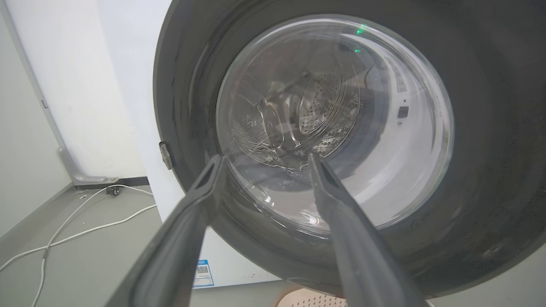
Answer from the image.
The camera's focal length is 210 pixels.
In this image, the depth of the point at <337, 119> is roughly 17 inches.
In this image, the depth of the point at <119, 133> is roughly 38 inches.
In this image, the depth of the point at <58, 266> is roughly 26 inches.
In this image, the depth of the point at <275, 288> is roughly 23 inches.
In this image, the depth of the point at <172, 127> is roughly 13 inches.
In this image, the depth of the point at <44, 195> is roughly 33 inches.
